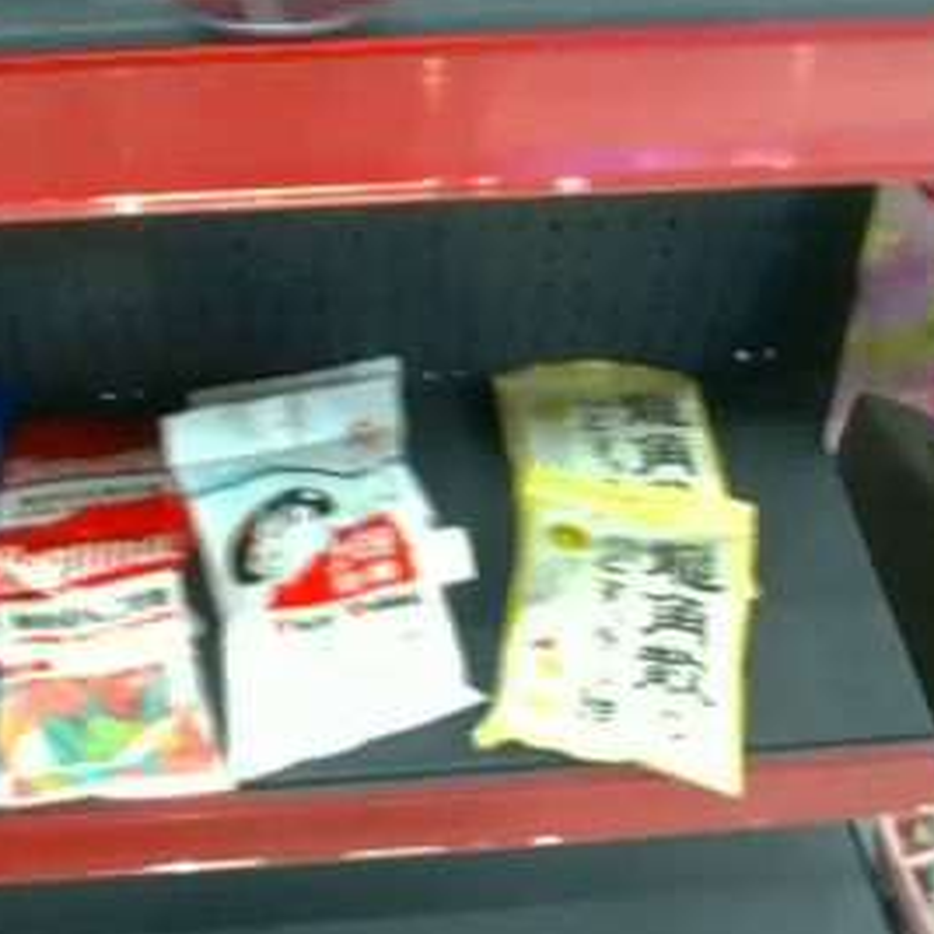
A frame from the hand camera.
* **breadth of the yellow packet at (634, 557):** 0.127 m
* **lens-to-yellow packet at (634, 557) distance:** 0.668 m
